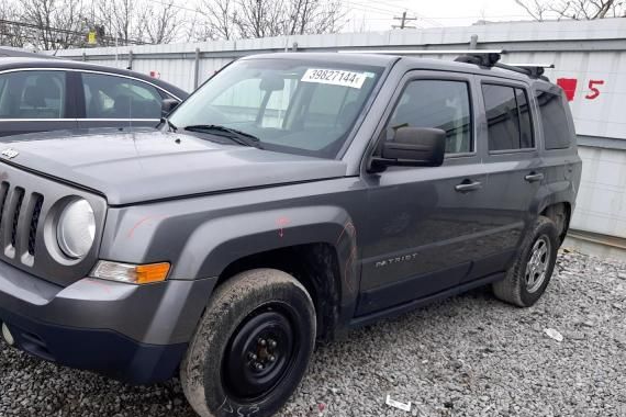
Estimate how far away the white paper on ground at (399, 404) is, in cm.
326.0
